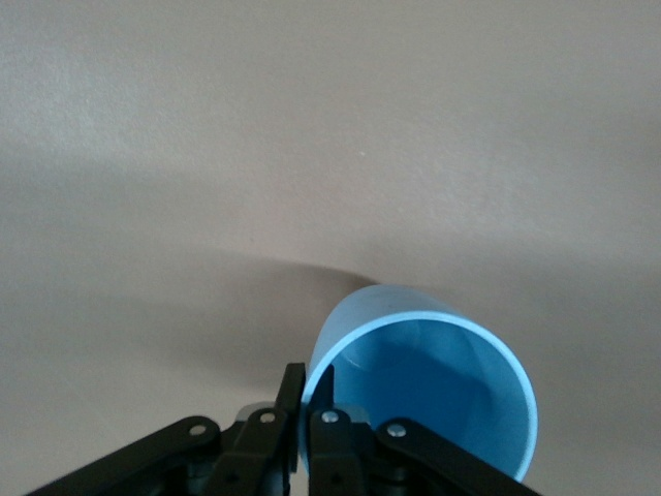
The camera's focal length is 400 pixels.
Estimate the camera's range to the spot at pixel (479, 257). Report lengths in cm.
22.8 cm
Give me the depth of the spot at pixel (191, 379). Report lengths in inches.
8.9 in
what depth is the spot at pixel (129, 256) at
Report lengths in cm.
21.5 cm
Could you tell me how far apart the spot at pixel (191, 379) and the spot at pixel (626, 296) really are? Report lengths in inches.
10.2 in
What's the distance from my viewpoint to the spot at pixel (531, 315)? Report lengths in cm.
23.4 cm
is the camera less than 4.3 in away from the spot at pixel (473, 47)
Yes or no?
No
